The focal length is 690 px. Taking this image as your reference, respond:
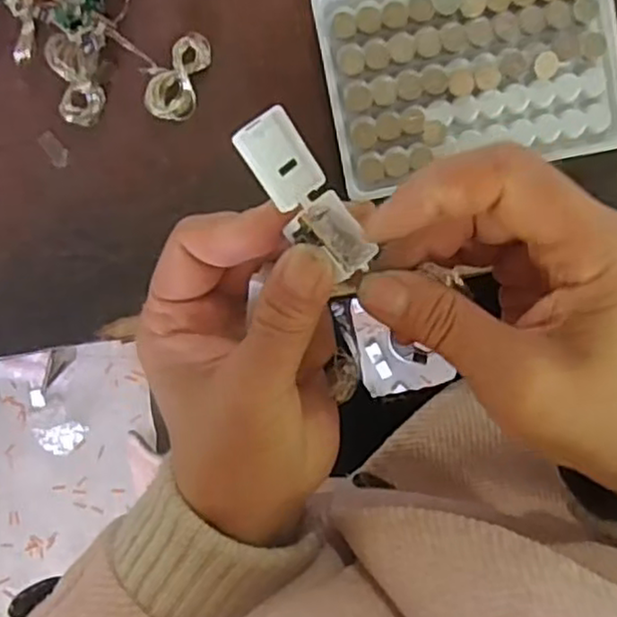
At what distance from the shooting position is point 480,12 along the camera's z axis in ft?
1.03

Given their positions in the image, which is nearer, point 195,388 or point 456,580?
point 456,580

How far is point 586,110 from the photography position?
0.32 metres

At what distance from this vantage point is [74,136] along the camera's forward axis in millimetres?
339

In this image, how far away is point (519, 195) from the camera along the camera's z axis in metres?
0.19

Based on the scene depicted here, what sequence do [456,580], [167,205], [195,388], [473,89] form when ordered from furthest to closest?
[167,205]
[473,89]
[195,388]
[456,580]

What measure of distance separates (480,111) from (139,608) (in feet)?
0.84

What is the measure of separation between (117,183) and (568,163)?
0.21 metres

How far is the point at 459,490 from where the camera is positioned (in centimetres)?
37.5

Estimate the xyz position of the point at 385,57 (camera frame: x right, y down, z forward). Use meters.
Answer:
(0.034, -0.109, 0.314)

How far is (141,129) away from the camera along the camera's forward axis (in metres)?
0.34

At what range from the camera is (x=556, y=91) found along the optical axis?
1.037ft

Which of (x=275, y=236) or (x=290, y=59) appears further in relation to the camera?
(x=290, y=59)

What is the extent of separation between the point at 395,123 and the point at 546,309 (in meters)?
0.14

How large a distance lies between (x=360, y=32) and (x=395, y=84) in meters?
0.03

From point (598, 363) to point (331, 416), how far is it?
10.8 centimetres

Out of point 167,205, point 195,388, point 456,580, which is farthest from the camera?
point 167,205

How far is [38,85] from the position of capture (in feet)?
1.10

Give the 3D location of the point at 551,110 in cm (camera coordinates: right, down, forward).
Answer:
(11.1, -8.8, 31.8)

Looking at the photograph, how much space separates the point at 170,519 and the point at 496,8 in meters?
0.26

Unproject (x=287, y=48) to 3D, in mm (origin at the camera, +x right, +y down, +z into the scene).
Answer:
(-9, -120, 334)

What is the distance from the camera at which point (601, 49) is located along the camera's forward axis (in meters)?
0.31
